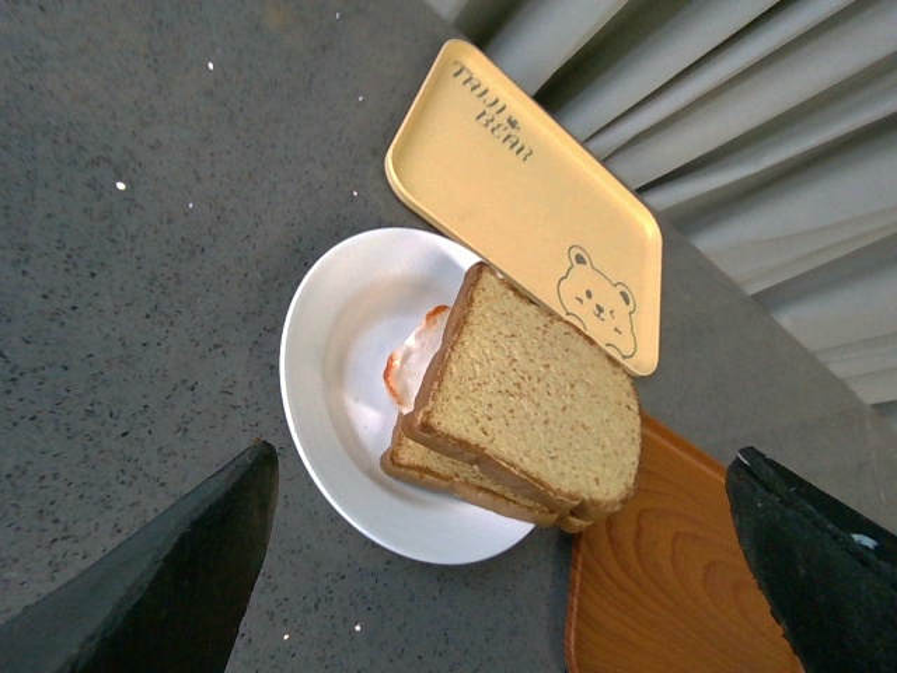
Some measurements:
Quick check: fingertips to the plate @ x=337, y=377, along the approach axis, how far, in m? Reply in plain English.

Around 0.185m to go.

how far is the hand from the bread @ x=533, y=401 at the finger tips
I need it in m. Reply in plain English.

That's about 0.214m.

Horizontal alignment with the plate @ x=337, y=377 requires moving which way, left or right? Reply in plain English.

Left, no doubt.

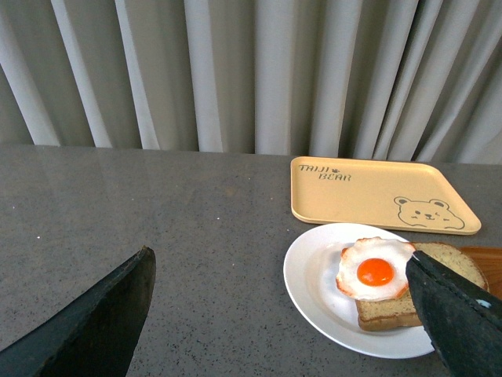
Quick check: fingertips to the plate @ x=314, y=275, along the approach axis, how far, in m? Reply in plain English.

Around 0.220m to go.

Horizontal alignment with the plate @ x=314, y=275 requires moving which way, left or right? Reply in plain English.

Right, no doubt.

